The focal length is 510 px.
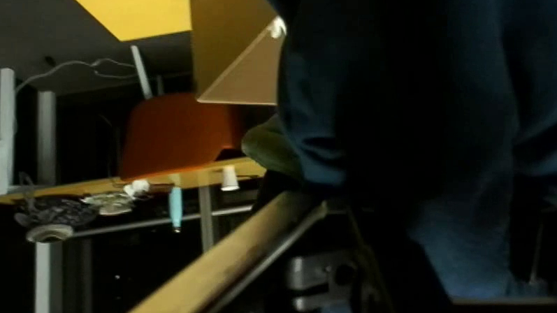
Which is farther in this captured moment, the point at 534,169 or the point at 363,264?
the point at 534,169

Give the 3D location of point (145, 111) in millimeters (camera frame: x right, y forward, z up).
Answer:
(-682, 2739, 236)

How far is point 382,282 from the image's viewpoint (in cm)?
9.1

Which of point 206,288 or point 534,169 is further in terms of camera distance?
point 534,169

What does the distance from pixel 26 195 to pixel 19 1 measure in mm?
1095

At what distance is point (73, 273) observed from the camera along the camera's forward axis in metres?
3.423

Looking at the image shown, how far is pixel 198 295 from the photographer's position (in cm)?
9.7

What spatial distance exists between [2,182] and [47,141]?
0.455 meters

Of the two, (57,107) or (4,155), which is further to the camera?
(57,107)

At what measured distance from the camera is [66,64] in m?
3.054

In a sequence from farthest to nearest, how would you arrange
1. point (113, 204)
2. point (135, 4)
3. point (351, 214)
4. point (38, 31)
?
point (113, 204) → point (38, 31) → point (135, 4) → point (351, 214)

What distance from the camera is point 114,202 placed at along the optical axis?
10.273ft

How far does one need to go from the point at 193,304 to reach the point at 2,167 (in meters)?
3.176

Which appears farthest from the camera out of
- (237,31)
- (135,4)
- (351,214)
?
(135,4)

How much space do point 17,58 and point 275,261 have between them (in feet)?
10.461

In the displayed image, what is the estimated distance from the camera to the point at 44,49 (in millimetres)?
2843

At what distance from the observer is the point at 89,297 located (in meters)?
3.425

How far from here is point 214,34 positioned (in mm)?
808

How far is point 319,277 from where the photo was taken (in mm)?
104

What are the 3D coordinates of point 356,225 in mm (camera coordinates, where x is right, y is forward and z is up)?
(17, 112, -15)

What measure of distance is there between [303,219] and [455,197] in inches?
1.52

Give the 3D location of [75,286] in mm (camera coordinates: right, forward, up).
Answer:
(-1260, 3421, -808)

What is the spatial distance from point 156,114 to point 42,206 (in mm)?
868
